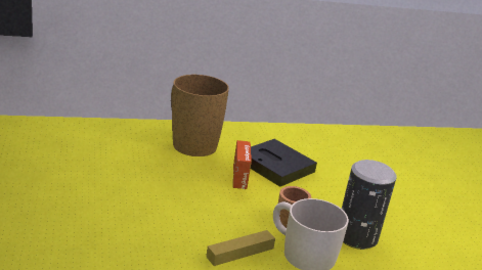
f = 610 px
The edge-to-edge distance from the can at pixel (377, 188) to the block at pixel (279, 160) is 5in.
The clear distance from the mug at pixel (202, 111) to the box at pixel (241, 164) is 2in.
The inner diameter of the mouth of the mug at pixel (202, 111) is 4in.
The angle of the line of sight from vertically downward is 64°.
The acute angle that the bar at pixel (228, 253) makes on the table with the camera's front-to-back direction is 55°.
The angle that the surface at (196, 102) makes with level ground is 89°.
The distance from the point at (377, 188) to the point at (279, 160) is 11in.
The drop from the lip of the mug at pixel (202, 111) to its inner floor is 5in.
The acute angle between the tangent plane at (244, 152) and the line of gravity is 90°.
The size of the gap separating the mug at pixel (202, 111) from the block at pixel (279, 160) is 2in.
